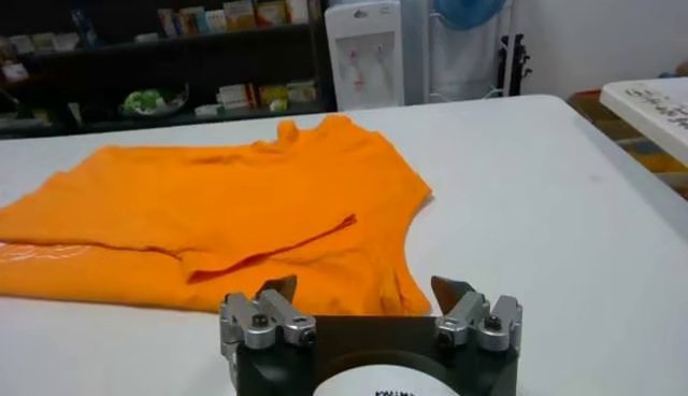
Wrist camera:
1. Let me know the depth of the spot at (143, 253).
0.343 meters
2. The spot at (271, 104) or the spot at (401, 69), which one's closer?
The spot at (401, 69)
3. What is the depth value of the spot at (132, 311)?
0.285 meters
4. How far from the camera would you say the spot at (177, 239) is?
0.353 meters
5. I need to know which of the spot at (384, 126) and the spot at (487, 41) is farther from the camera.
The spot at (487, 41)
